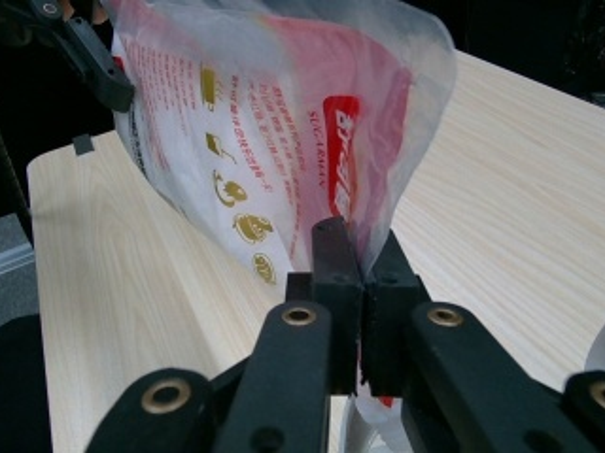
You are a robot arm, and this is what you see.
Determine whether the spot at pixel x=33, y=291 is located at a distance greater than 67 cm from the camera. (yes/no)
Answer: yes
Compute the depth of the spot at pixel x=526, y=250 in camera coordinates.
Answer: 32.3 cm
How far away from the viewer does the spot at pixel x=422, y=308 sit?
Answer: 7.4 cm
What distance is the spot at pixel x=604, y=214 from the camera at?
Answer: 34.1 cm
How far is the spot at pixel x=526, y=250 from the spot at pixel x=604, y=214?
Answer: 8.5 cm
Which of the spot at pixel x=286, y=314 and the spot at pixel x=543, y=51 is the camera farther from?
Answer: the spot at pixel x=543, y=51
